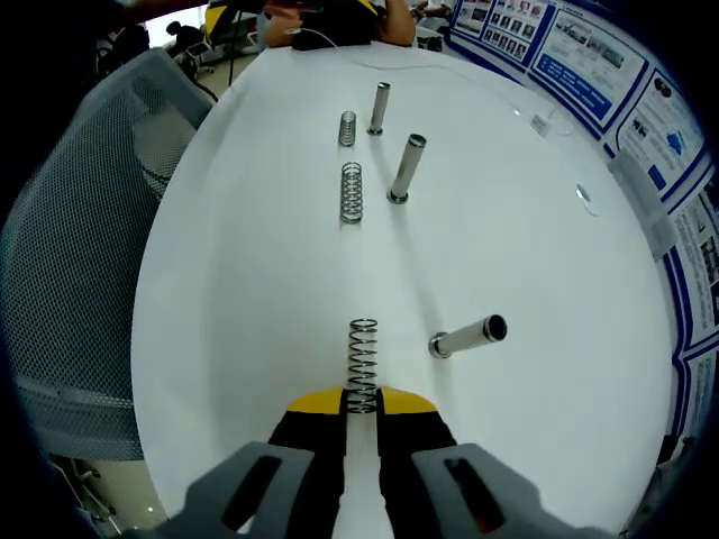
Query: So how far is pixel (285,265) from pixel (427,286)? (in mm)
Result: Around 92 mm, point to point.
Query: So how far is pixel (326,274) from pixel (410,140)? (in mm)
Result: Around 99 mm, point to point.
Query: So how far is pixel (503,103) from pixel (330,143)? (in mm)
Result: Around 456 mm, point to point.
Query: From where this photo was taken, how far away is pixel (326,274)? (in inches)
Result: Depth: 5.7 in.
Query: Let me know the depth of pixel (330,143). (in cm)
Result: The camera is 19.7 cm from pixel (330,143).
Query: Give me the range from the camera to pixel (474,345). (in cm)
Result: Approximately 9.6 cm.
